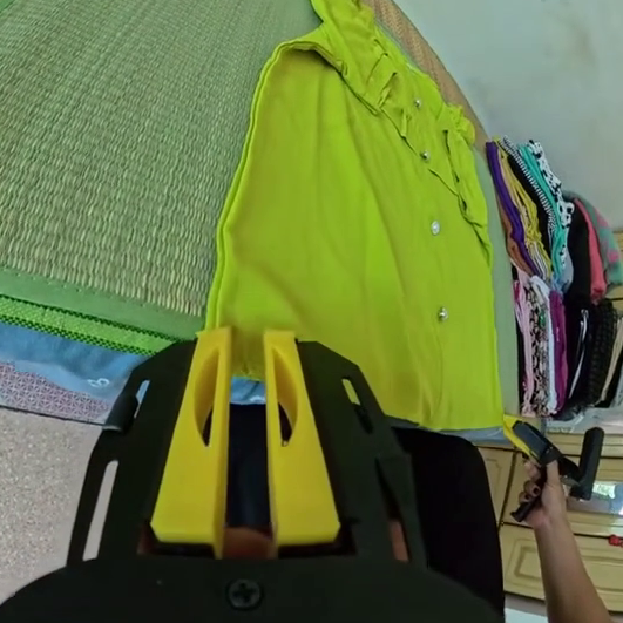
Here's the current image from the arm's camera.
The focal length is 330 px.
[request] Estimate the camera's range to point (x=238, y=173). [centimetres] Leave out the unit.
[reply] 22
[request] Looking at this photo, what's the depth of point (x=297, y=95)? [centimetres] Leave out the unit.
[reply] 29
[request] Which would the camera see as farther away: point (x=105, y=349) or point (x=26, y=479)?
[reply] point (x=26, y=479)
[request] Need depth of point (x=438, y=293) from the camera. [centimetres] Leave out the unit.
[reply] 44
